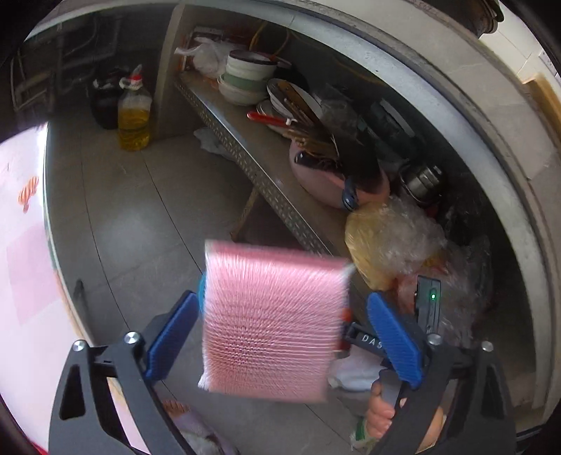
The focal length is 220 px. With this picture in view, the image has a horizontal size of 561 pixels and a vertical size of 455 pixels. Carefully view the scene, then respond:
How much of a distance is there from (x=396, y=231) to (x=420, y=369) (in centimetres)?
38.3

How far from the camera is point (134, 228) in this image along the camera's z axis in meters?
0.60

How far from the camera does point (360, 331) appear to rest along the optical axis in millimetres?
233

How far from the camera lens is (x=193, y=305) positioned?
0.10 meters

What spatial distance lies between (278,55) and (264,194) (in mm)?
786

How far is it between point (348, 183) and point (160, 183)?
2.319 ft

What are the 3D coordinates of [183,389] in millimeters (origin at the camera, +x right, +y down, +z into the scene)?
(-269, 427, 437)

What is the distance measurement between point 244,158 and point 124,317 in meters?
0.55

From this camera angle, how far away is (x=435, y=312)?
0.553ft

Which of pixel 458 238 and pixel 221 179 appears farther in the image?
pixel 221 179

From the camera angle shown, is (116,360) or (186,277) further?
(186,277)

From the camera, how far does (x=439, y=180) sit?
49.1cm

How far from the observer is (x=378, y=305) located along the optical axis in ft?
0.32

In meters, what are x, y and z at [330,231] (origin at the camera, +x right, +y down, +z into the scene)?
(0.102, -0.009, 0.437)

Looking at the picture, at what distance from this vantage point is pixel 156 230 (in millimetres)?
638

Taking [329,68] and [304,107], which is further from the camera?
[329,68]

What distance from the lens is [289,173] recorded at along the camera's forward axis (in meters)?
0.48

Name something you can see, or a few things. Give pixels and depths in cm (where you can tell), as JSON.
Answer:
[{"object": "cooking-oil bottle", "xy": [133, 118], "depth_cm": 63.1}, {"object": "scouring sponge", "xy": [272, 322]}]
